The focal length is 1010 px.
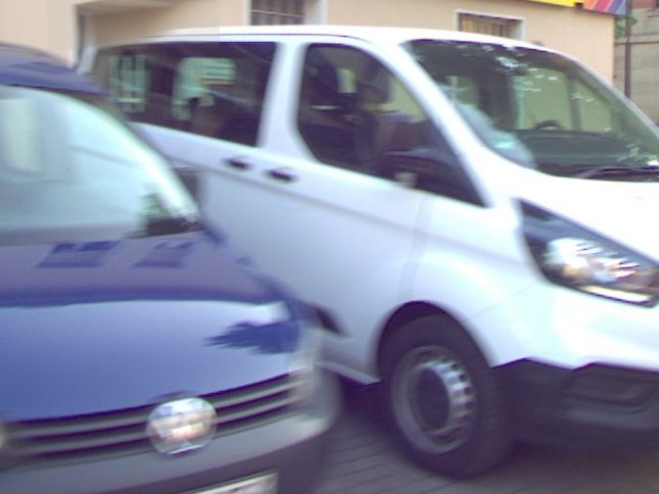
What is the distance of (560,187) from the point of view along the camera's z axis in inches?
164

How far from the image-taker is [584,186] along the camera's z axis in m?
4.23

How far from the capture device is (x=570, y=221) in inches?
161

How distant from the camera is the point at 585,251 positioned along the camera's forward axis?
4.24 meters

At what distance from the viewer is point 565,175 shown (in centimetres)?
428

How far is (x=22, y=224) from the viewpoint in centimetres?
336

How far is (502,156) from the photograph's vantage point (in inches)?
172

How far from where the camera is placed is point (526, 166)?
14.2 ft

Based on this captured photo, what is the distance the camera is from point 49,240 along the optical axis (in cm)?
326
